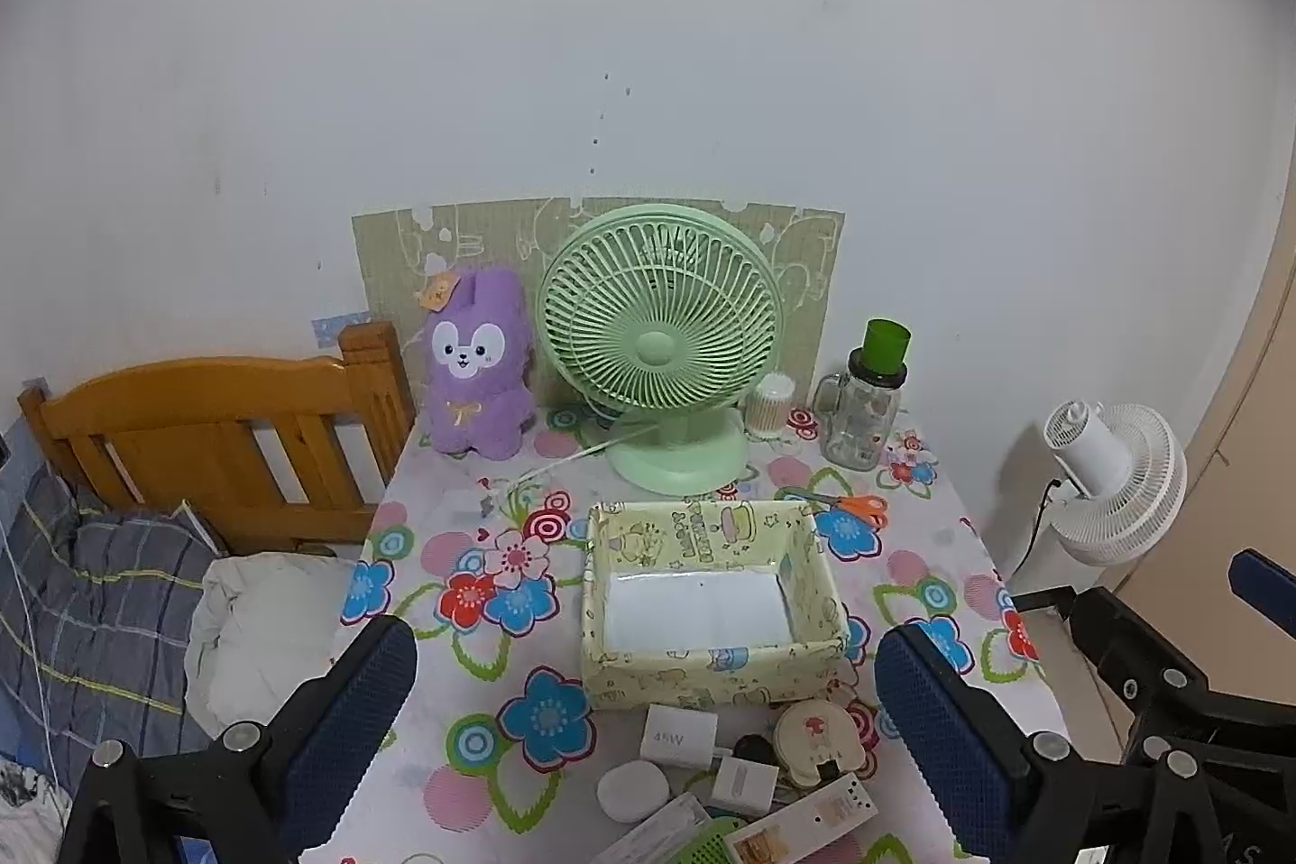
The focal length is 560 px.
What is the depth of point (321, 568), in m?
0.598
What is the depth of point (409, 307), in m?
0.644
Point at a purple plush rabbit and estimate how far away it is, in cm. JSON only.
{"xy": [478, 363], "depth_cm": 60.4}
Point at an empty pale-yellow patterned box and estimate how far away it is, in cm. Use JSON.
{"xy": [708, 675], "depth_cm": 38.0}
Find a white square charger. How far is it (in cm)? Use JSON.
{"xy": [678, 733], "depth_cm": 39.3}
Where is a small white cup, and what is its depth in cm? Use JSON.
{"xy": [768, 404], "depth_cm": 67.6}
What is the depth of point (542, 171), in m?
0.549
